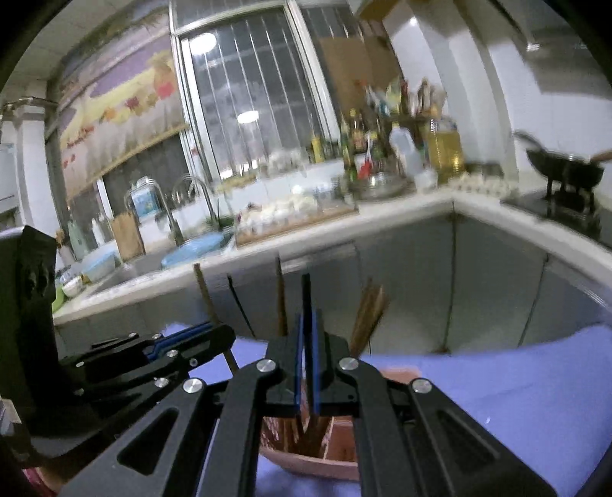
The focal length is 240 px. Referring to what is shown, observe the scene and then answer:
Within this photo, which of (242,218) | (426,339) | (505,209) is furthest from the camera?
(426,339)

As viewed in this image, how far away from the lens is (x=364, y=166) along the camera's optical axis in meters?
1.000

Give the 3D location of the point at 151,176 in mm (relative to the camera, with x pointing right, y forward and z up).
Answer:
(-873, 1052, 478)

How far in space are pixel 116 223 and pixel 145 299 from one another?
28.51 inches

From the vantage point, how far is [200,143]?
1.053 metres

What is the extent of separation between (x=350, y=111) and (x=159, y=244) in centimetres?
122.1

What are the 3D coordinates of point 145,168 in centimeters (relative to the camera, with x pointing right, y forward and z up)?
(-91.1, 102.7, 52.9)

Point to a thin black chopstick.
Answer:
[306,291]

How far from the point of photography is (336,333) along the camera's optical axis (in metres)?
0.765

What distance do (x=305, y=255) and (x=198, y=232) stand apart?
2.142 feet

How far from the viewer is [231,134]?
3.748 ft

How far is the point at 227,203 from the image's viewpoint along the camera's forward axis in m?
1.073

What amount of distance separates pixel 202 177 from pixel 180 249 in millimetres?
430

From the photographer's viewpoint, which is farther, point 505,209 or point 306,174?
point 306,174

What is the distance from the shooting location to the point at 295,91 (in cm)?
111.5

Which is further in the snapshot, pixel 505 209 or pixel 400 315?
pixel 400 315

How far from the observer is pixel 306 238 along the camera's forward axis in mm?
638

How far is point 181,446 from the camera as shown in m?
0.040
